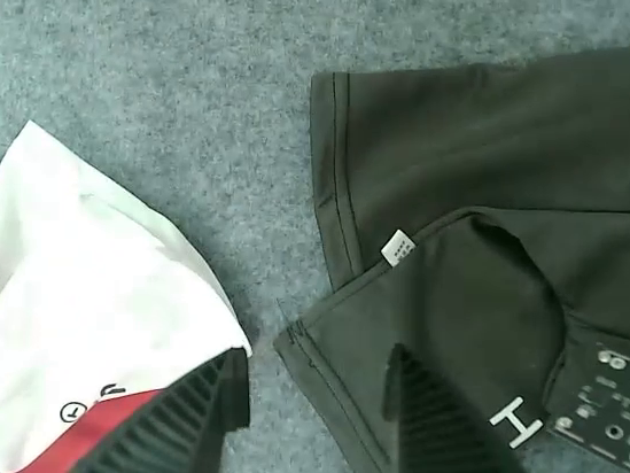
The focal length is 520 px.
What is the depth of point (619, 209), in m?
0.252
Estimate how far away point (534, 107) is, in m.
0.256
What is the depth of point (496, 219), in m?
0.252
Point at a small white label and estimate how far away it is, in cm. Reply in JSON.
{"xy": [401, 246], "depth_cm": 25.9}
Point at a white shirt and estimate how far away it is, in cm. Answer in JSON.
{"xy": [63, 299], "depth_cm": 22.6}
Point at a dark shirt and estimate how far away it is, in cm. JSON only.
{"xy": [464, 128], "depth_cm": 25.8}
